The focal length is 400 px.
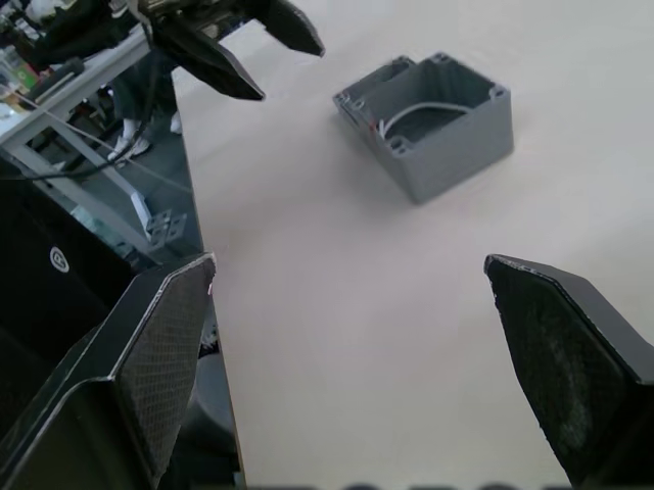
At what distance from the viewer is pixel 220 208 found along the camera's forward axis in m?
0.36

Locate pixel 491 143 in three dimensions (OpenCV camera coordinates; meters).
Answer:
(0.096, -0.058, 0.234)

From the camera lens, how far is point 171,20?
25.9 centimetres

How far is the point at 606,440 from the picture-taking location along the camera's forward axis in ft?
0.20

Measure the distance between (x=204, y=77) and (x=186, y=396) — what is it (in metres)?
0.24

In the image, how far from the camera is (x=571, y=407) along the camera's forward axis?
0.223 feet

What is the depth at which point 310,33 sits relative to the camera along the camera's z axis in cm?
27.5

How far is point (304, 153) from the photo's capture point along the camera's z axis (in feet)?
1.15

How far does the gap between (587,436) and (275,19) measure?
0.981ft

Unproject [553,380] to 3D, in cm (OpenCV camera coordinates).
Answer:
(4.2, 2.6, 7.3)

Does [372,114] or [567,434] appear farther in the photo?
[372,114]

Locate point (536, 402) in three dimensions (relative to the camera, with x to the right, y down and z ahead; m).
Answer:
(0.042, 0.032, 0.079)

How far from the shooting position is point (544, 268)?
81 mm

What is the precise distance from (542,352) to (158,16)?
0.949 ft

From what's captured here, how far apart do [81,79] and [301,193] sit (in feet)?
4.06

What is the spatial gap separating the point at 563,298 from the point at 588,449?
25 mm

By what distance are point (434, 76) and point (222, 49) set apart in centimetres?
14.4

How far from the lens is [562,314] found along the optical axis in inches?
2.77

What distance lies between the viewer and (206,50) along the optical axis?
25.1 cm

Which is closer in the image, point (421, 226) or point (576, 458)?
point (576, 458)

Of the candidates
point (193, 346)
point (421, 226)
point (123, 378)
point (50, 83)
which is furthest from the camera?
point (50, 83)

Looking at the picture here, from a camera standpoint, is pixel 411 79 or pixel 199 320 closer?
pixel 199 320

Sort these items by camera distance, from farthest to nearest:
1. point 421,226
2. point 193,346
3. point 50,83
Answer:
point 50,83 > point 421,226 > point 193,346
